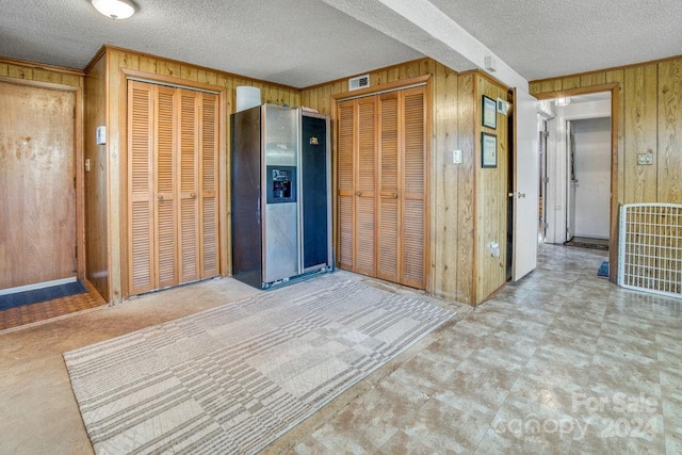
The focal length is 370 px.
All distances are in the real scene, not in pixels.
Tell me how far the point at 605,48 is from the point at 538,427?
315cm

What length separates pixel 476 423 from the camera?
174cm

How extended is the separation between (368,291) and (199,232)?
1.92 m

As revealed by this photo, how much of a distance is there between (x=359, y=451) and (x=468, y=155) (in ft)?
8.40

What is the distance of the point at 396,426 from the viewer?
5.65 ft

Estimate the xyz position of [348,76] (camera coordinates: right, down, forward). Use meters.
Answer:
(0.09, -1.69, 4.10)

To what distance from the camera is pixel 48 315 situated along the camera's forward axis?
10.3ft

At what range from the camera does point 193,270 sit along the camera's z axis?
3.98m

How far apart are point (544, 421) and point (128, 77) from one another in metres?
4.06

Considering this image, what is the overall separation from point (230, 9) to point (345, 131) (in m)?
2.05

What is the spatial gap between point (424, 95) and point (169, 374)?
3.14 metres

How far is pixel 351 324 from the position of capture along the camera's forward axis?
2926 mm

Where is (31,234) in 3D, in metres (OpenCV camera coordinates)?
(-3.26, 0.08, 3.87)

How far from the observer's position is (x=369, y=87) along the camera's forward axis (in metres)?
3.97

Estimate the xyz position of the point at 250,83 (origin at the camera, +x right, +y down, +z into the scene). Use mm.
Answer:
(-1051, -1679, 4285)

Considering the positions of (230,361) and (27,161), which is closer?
(230,361)

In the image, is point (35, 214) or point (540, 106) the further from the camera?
point (540, 106)

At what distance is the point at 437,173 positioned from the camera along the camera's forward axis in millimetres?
3510

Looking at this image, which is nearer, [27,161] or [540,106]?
[27,161]

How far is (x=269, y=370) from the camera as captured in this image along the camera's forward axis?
2.24 m

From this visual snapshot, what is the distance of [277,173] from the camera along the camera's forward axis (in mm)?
3828

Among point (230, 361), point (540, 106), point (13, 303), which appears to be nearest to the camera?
point (230, 361)

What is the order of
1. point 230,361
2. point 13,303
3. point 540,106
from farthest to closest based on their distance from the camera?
1. point 540,106
2. point 13,303
3. point 230,361
